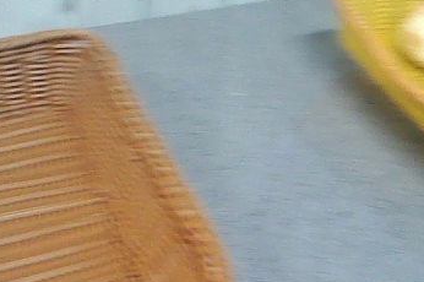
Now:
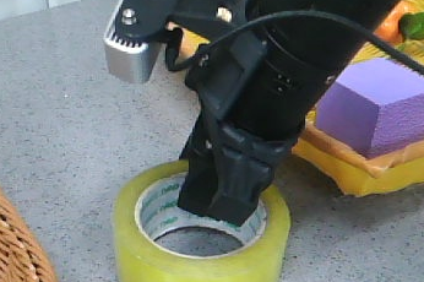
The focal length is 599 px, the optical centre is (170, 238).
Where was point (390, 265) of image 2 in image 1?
out of view
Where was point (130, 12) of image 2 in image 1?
moved
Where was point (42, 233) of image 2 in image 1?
hidden
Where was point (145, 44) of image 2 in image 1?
moved
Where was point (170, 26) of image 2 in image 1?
moved
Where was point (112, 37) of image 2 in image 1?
moved
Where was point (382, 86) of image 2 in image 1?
out of view
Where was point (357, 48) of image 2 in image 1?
moved
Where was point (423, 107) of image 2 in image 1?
out of view
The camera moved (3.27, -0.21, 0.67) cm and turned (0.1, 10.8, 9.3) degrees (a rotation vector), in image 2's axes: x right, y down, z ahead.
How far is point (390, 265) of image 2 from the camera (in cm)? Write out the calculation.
In image 1: out of view, so can't triangulate
Depth ≈ 40.2 cm
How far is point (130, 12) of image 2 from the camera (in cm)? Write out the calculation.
In image 1: it moved, so can't triangulate
Depth ≈ 29.8 cm
